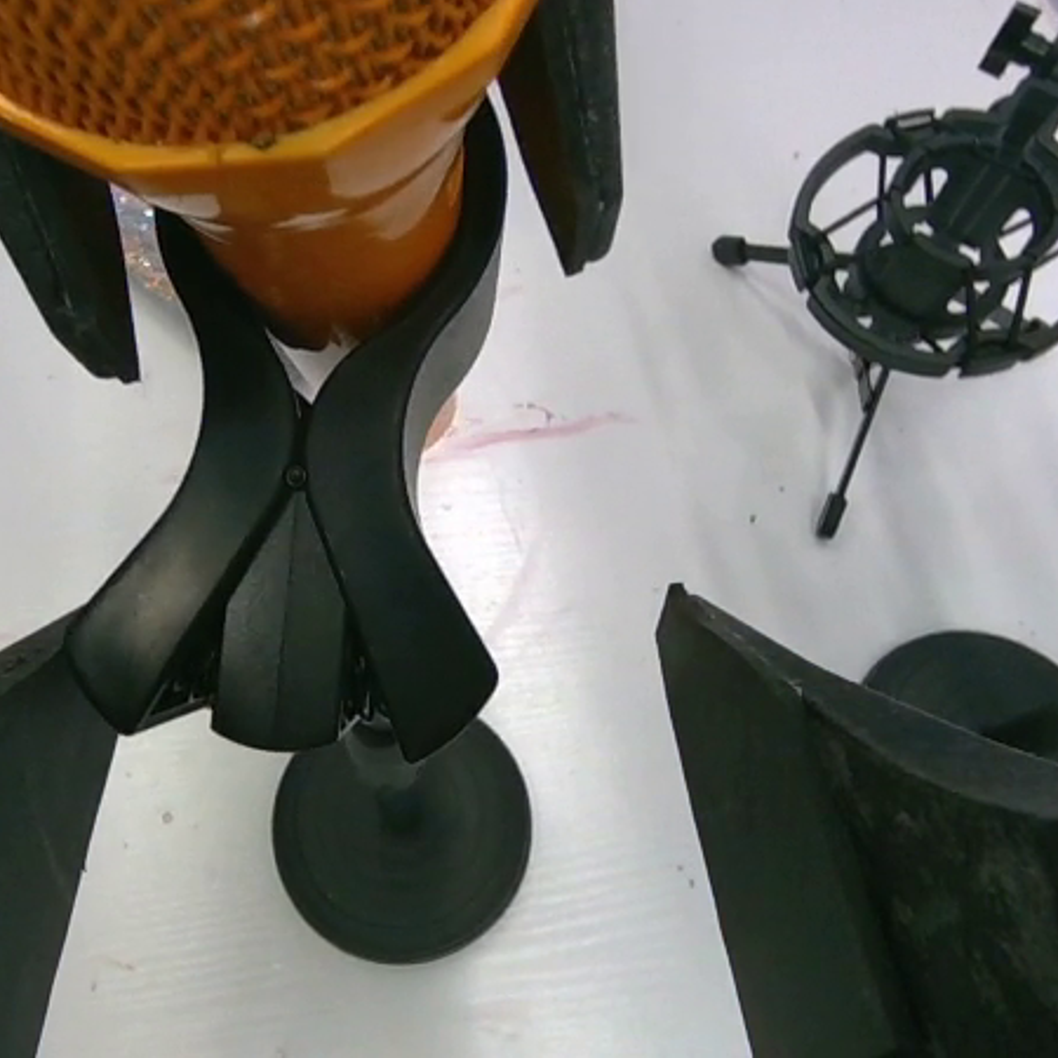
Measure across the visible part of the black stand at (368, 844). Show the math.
Real span ≈ 10.8 cm
Edges: (276, 846), (530, 841)
Span in pixels = √((530 − 276)² + (846 − 841)²) = 254 px
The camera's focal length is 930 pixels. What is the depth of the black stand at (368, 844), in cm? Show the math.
Depth = focal length × real span ÷ span in pixels = 930 × 10.8 ÷ 254 = 39.5 cm
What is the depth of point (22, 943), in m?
0.110
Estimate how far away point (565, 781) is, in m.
0.407
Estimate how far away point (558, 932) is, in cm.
38.1
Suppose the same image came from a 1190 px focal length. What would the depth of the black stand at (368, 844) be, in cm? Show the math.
Depth = focal length × real span ÷ span in pixels = 1190 × 10.8 ÷ 254 = 50.6 cm
